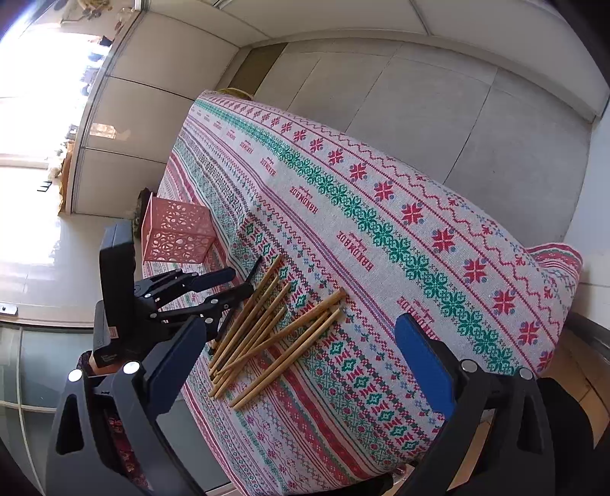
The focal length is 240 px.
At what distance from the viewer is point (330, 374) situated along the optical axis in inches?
7.20

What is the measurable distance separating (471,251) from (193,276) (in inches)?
11.00

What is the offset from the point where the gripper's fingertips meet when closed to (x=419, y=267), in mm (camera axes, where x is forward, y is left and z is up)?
(13, -78, 27)

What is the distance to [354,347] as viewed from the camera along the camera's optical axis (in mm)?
171

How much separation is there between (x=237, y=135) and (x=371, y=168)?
0.785 feet

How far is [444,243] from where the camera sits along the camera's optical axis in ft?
0.432

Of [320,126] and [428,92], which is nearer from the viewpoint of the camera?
[320,126]

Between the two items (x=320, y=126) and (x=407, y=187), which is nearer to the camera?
(x=407, y=187)

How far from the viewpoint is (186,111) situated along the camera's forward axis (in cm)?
102.8

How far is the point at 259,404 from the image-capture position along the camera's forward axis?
0.803ft

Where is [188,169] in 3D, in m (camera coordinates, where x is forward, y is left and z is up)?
(0.440, 0.239, 0.178)

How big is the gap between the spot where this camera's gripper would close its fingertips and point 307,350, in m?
0.090

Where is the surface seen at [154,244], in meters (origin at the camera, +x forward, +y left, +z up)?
(0.275, 0.199, 0.011)

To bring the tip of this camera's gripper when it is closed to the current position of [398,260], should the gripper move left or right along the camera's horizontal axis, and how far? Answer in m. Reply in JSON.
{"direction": "right", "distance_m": 0.067}

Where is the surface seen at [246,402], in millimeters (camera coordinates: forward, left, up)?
(261, 72, -198)

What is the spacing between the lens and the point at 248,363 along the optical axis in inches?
10.28

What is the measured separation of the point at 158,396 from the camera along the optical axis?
0.203 ft

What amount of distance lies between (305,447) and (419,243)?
0.236 meters

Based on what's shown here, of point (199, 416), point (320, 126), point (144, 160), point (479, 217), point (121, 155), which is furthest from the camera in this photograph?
point (144, 160)

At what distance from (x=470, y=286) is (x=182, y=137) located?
65.5 centimetres

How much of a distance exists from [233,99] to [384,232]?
1.300 ft

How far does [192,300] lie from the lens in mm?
374

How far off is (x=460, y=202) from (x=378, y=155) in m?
0.075

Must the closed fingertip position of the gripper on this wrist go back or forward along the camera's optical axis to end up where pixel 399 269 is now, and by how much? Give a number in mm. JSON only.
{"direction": "forward", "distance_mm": 23}

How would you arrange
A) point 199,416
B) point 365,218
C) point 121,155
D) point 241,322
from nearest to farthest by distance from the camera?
1. point 365,218
2. point 241,322
3. point 199,416
4. point 121,155

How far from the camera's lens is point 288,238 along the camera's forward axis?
0.228 metres

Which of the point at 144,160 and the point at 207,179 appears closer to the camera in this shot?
the point at 207,179
